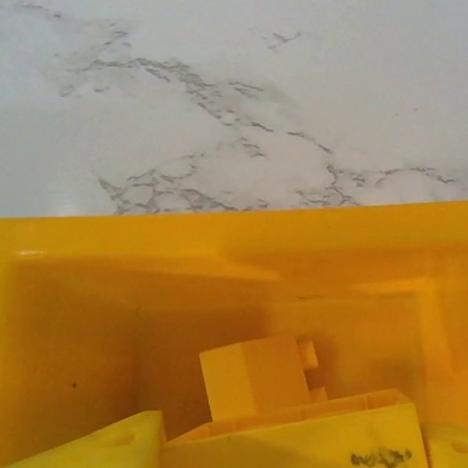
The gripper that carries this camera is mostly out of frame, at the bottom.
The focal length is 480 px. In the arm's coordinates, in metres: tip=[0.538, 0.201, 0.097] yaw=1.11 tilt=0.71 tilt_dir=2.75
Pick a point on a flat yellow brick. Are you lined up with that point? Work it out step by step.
Flat yellow brick: at (294, 466)
Going straight down, the gripper lands at: (296, 447)
Gap right in the picture ≈ 0.000 m
Gap up in the picture ≈ -0.001 m
Picture right, in the arm's axes = (cos(yaw), sin(yaw)) = (cos(1.11), sin(1.11)) = (0.445, 0.896)
Picture up, in the arm's axes = (-sin(yaw), cos(yaw)) = (-0.896, 0.445)
Move = gap right × picture right + gap up × picture up = 0.000 × (0.445, 0.896) + (-0.001) × (-0.896, 0.445) = (0.001, 0.000) m
Target = tip + move = (0.538, 0.201) + (0.001, 0.000) = (0.539, 0.201) m
Length of the move = √(0.001² + 0.000²) = 0.001 m
Lined up (within 0.02 m)? 0.001 < 0.02, so yes
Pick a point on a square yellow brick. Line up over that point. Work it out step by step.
Square yellow brick: at (250, 375)
Going straight down, the gripper lands at: (296, 447)
Gap right in the picture ≈ -0.017 m
Gap up in the picture ≈ 0.016 m
Picture right, in the arm's axes = (cos(yaw), sin(yaw)) = (cos(1.11), sin(1.11)) = (0.445, 0.896)
Picture up, in the arm's axes = (-sin(yaw), cos(yaw)) = (-0.896, 0.445)
Move = gap right × picture right + gap up × picture up = -0.017 × (0.445, 0.896) + 0.016 × (-0.896, 0.445) = (-0.022, -0.008) m
Target = tip + move = (0.538, 0.201) + (-0.022, -0.008) = (0.516, 0.193) m
Length of the move = √((-0.022)² + (-0.008)²) = 0.023 m
Lined up to begin with (within 0.02 m)? 0.023 ≥ 0.02, so no
